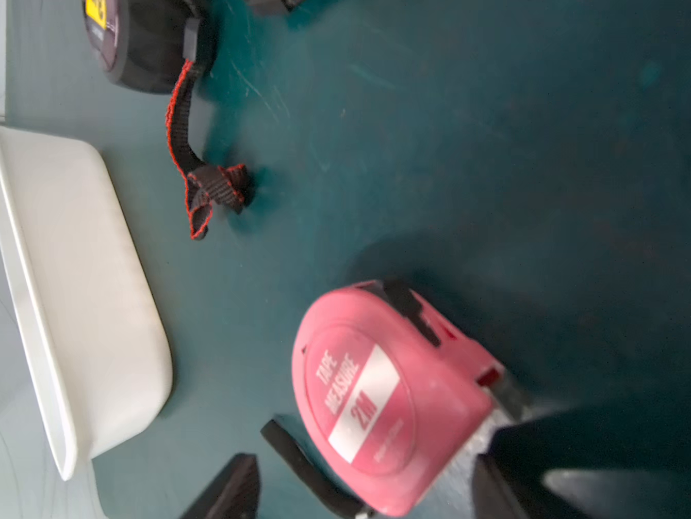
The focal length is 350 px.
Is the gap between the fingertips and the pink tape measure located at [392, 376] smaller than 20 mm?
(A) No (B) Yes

A

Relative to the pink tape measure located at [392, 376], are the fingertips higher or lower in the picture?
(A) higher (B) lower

B

